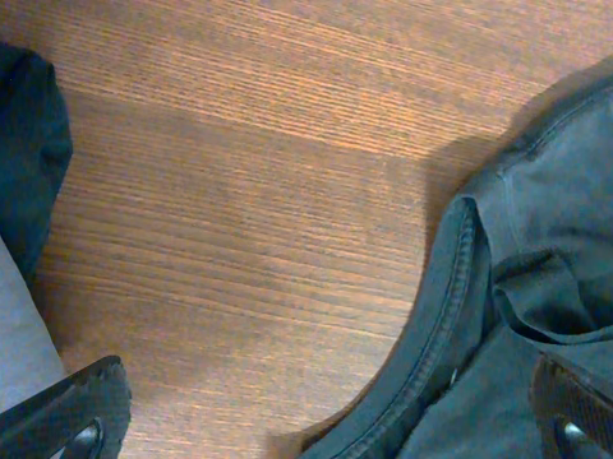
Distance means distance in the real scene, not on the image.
I'd like to know the distance between the spot at pixel column 391, row 106 and the spot at pixel column 548, row 314.
About 15.5 centimeters

what is distance of the spot at pixel column 529, row 154 to the camera
About 23.6 centimeters

Can you tell how far the spot at pixel column 18, row 333 is from the camera?
About 15.4 centimeters

For the log: distance between the spot at pixel column 529, row 154 and the spot at pixel column 248, row 265?
About 17.5 centimeters

For the log: distance between the spot at pixel column 579, row 60 and the spot at pixel column 18, row 333?
About 31.8 centimeters

If I'm looking through this camera, how far away is the spot at pixel column 391, row 106?
About 23.6 centimeters

I want to know how far the spot at pixel column 579, row 60 is from the camera.
About 24.3 centimeters

